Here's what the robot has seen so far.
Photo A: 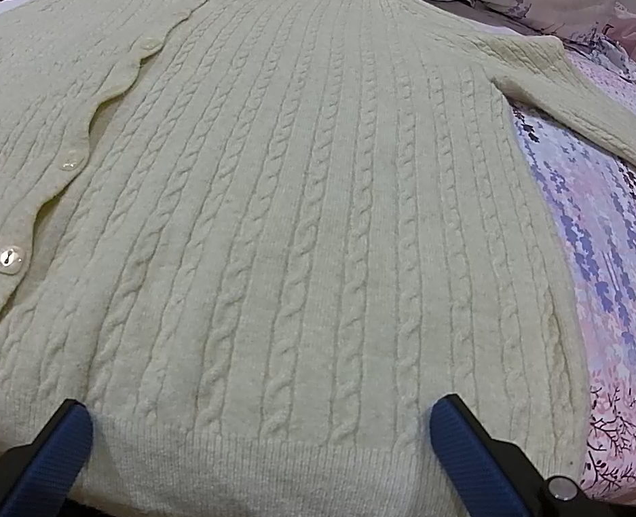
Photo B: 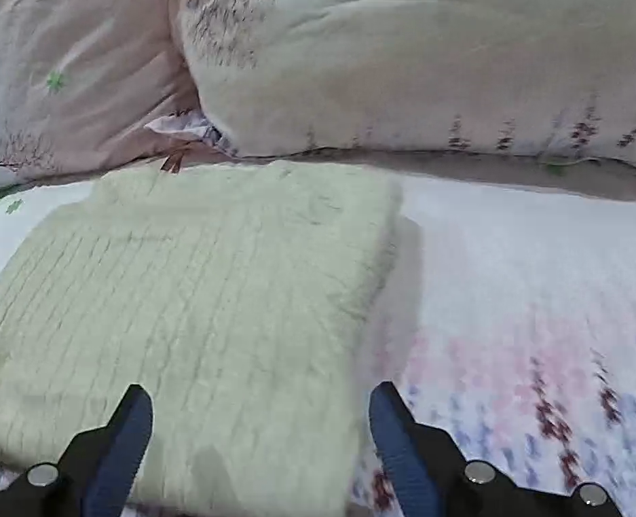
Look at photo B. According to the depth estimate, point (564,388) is 17 cm from the camera.
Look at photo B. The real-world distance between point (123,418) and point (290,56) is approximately 27 cm.
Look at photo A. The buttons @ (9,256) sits 12 cm from the camera.
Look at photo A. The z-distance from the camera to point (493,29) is 36 cm.
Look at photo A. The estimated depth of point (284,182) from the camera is 16 cm.
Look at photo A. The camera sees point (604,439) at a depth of 11 cm.
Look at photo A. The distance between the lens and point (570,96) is 28 cm.
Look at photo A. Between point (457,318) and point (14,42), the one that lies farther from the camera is point (14,42).
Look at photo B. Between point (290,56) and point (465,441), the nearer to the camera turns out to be point (465,441).
